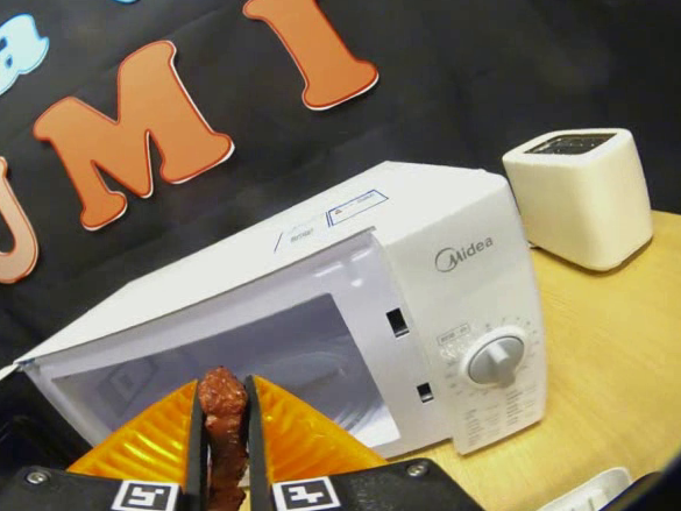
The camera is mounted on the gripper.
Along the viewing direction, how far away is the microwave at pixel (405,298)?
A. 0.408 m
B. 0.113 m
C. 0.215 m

C

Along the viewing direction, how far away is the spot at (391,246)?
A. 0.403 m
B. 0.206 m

B

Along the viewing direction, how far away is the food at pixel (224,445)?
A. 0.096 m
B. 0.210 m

A

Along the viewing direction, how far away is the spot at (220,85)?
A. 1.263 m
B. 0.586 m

B

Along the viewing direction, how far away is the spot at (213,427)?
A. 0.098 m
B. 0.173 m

A

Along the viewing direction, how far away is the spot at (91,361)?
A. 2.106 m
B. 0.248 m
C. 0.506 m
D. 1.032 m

B

